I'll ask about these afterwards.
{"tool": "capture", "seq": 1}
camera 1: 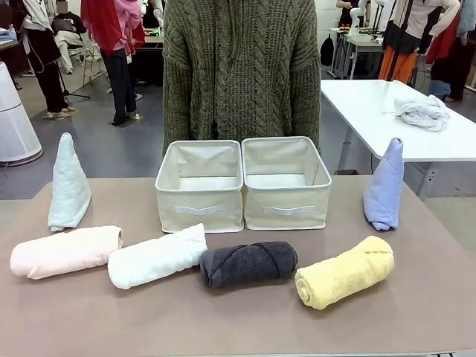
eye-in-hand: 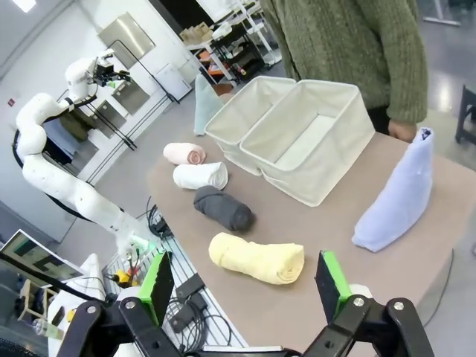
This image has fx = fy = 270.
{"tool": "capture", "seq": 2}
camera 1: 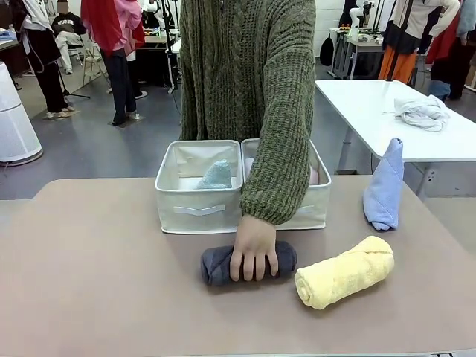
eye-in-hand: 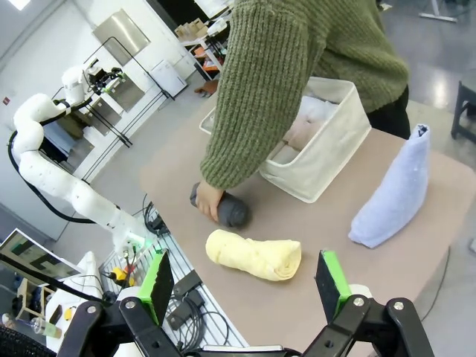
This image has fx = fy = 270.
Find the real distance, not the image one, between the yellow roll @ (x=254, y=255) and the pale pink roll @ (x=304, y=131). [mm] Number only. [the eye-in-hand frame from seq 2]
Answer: 376
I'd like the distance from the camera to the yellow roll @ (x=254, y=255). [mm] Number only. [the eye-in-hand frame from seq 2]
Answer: 536
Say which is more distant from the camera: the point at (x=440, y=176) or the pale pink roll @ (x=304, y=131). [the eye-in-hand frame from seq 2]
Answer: pale pink roll @ (x=304, y=131)
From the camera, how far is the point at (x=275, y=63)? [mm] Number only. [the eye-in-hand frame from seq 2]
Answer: 441
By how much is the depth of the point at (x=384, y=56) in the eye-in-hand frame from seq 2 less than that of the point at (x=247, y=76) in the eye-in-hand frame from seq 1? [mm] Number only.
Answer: 2662
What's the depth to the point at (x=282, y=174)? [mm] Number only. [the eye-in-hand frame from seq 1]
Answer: 581
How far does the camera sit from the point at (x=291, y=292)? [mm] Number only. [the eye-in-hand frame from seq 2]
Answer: 525
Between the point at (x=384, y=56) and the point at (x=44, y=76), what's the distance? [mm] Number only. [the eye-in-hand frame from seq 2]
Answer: 4517
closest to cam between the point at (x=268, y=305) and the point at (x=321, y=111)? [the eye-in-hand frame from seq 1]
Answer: point at (x=268, y=305)
